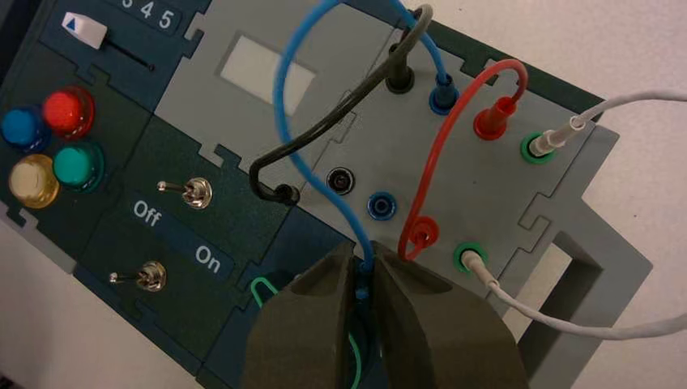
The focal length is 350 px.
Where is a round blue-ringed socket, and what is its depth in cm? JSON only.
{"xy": [382, 205], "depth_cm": 16.3}
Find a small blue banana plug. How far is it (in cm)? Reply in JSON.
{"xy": [362, 284], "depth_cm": 12.9}
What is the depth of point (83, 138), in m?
0.204
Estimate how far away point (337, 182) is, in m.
0.168
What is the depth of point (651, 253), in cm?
21.4
